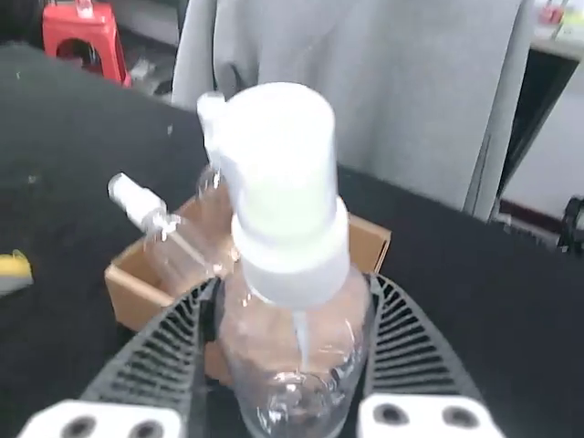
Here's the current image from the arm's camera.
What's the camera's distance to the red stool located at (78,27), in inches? 59 in
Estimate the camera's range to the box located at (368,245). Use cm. 34 cm
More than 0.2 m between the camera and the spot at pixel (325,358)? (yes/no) no
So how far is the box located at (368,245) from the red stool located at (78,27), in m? 1.58 m
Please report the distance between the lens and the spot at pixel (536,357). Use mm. 307 mm
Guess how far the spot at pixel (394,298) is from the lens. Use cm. 11 cm
